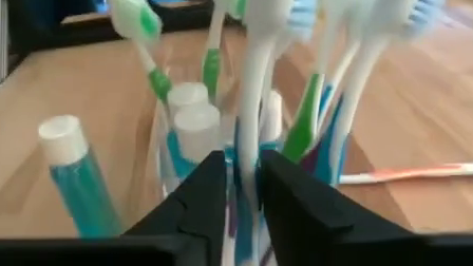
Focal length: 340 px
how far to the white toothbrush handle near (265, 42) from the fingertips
41 millimetres
